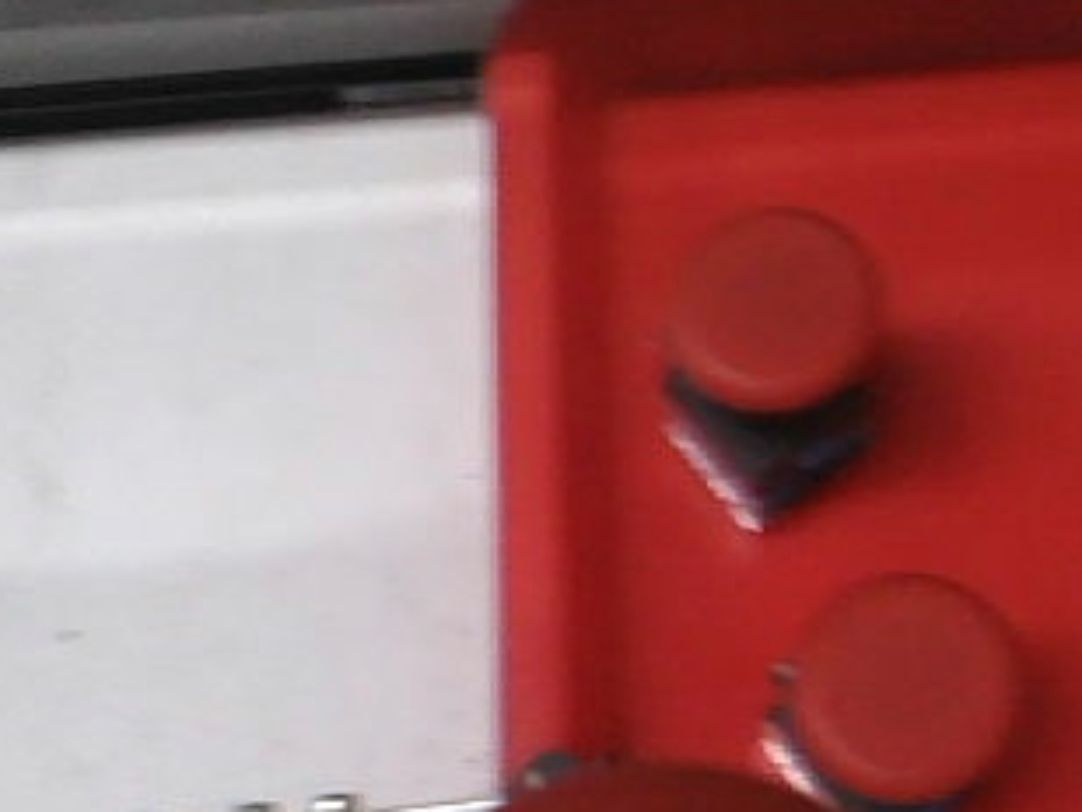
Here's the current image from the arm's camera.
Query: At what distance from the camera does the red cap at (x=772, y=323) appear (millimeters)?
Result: Roughly 296 mm from the viewpoint.
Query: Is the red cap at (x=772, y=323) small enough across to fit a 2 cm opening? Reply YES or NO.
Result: NO
